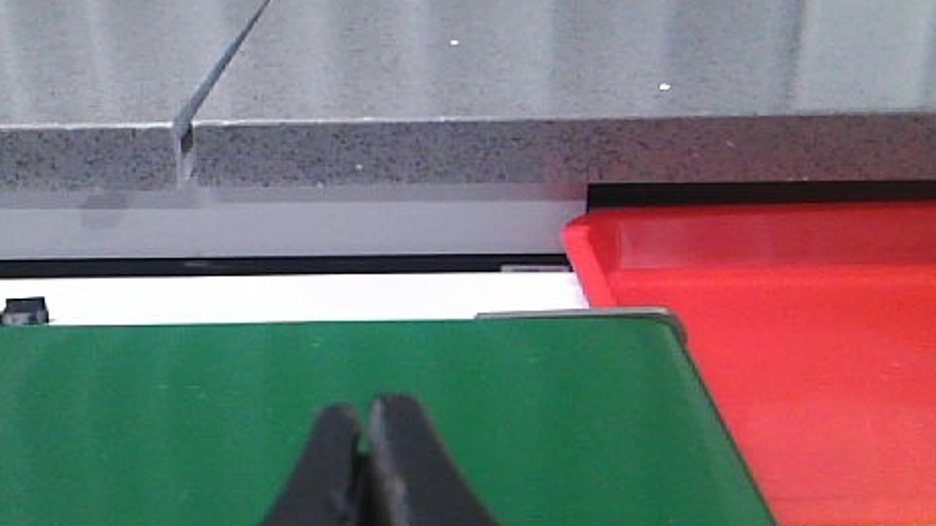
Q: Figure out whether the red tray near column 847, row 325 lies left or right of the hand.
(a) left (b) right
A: b
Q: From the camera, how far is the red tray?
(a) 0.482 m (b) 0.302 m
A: a
